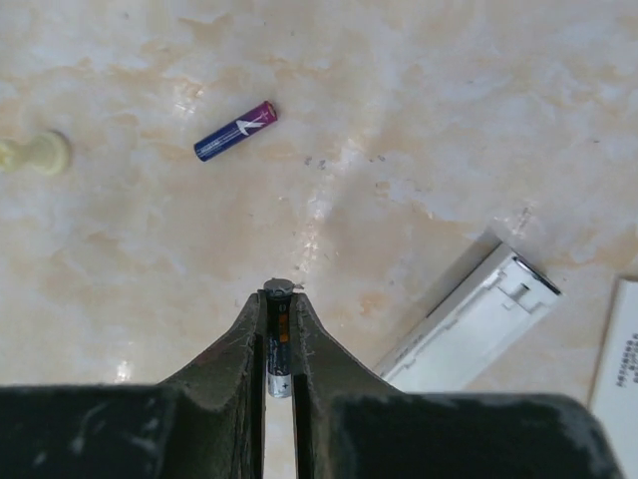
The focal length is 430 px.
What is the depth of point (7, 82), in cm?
23.6
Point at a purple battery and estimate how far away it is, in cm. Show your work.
Location: (261, 117)
Edges: (196, 154), (273, 109)
Size in pixels = sqrt((273 - 196)**2 + (154 - 109)**2) = 89 px
Actual size ~ 4.4 cm
Distance from the camera = focal length * actual size / size in pixels = 430 * 4.4 / 89 = 21.3 cm
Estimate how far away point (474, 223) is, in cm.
20.0
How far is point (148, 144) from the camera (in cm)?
22.6
